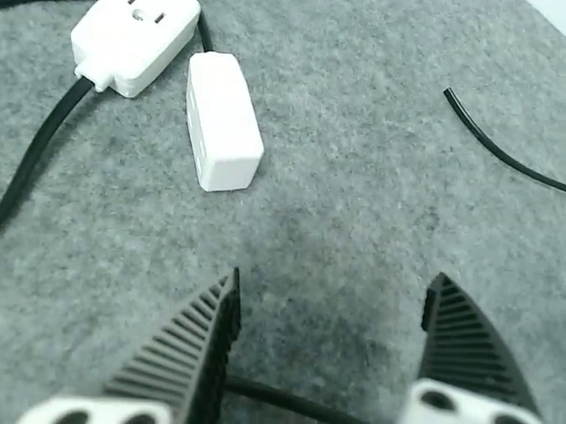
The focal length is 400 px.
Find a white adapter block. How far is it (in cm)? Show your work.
Location: (223, 124)
Opposite edges: (209, 51), (235, 189)
Apparent size = sqrt((235 - 209)^2 + (189 - 51)^2) = 140 px
True size: about 5.5 cm
Depth = focal length * true size / apparent size = 400 * 5.5 / 140 = 15.7 cm
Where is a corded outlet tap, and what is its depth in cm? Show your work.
Location: (133, 35)
Opposite edges: (72, 49), (181, 49)
Apparent size = 181 - 72 = 109 px
True size: about 4.3 cm
Depth = focal length * true size / apparent size = 400 * 4.3 / 109 = 15.8 cm
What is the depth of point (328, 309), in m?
0.173
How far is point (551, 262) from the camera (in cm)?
24.5
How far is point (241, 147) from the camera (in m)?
0.143
